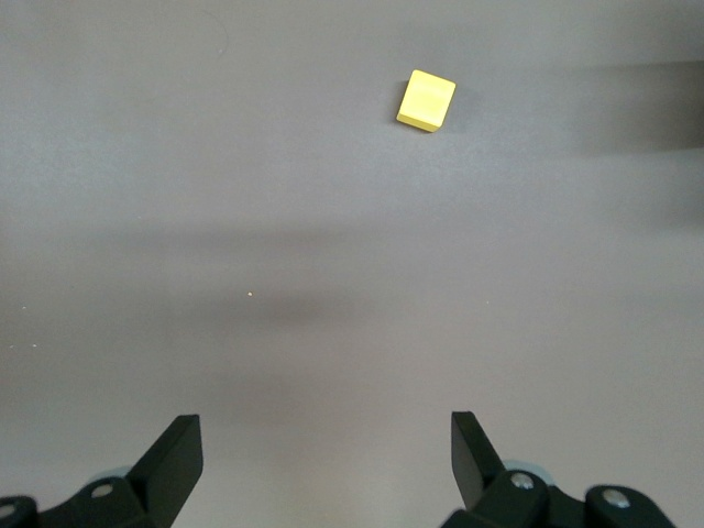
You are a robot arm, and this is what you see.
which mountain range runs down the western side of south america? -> the andes
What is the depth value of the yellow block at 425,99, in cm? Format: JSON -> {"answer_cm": 45.7}
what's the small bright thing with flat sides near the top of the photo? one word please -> block
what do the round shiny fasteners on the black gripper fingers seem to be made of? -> silvery metal
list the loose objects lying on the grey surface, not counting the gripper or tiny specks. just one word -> block
